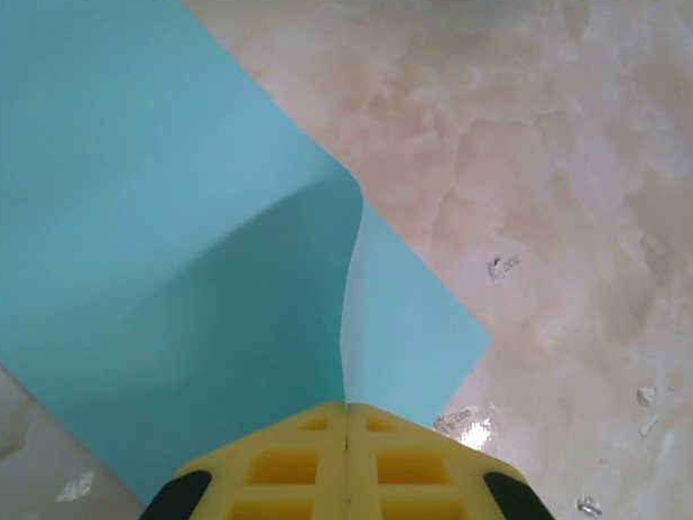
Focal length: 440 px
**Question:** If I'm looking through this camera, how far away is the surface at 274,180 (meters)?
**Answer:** 0.127

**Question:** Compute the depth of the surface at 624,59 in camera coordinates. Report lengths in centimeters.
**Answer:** 20.4

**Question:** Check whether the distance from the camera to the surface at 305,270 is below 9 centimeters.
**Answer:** no

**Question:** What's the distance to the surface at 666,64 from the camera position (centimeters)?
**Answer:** 21.5

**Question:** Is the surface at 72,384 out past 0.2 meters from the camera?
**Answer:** no

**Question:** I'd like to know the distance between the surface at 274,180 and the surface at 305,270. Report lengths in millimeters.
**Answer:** 28

